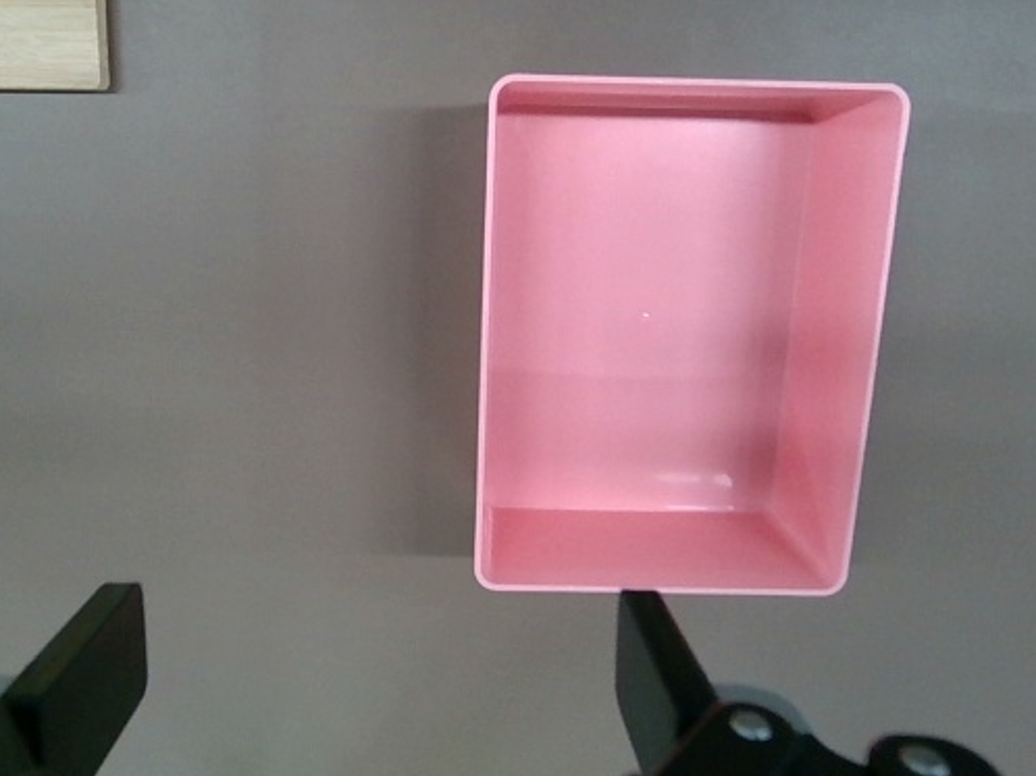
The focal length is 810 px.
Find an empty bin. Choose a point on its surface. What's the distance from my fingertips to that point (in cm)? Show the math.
Where the fingertips would meet: at (389, 604), depth ≈ 16.4 cm
Empty bin: at (843, 331), depth ≈ 51.3 cm
Forward = object depth - fingertip depth = 51.3 - 16.4 = 34.9 cm
Right of the fingertips ≈ 26.8 cm
Down from the fingertips ≈ -4.7 cm
Straight-line distance = √(forward² + right² + down²) = √(34.9² + 26.8² + (-4.7)²) = 44.3 cm
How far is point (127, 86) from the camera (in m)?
0.553
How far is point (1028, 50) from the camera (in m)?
0.544
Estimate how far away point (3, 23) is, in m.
0.534
